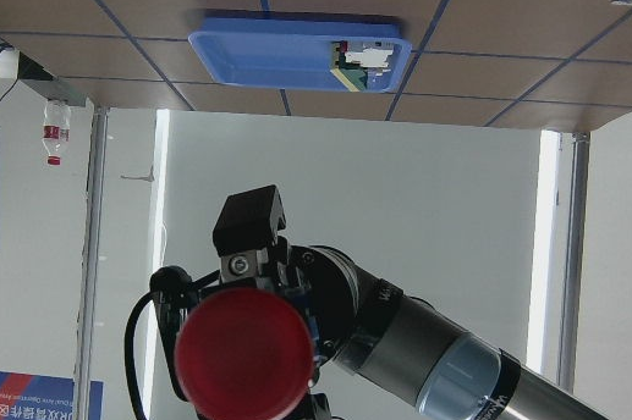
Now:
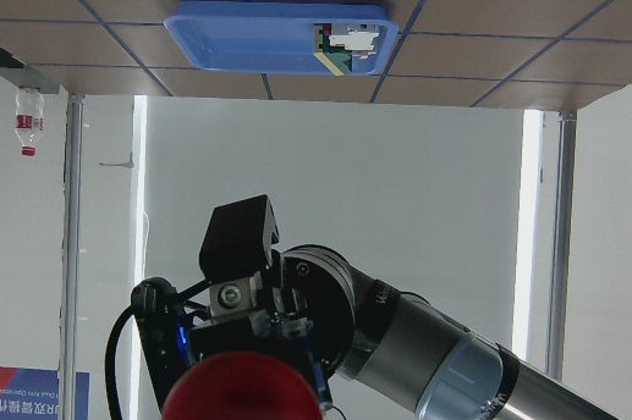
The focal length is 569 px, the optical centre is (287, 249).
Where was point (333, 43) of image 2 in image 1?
[349, 60]
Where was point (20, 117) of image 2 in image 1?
[47, 128]
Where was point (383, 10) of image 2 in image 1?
[397, 29]
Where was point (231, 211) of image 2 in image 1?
[242, 199]
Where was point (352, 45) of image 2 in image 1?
[367, 62]
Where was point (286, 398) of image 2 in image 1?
[280, 322]
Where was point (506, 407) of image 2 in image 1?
[507, 409]
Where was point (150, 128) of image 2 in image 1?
[171, 144]
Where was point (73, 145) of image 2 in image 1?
[97, 156]
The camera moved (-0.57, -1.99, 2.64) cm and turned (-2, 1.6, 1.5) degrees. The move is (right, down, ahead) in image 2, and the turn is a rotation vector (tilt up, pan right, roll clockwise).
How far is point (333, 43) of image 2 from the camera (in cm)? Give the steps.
Same point in image 1: (349, 60)
Lens distortion: small
With the camera's turn undone = (349, 60) rotated by (2, -1.6, -1.5) degrees = (328, 37)
Disparity in y = 37 − 43 = -6 px, too small to triangulate
Depth ≈ 83.7 cm
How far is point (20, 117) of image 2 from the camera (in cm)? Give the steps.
Same point in image 1: (47, 128)
Lens distortion: small
With the camera's turn undone = (47, 128) rotated by (2, -1.6, -1.5) degrees = (23, 112)
Disparity in y = 112 − 117 = -5 px, too small to triangulate
Depth ≈ 135.0 cm
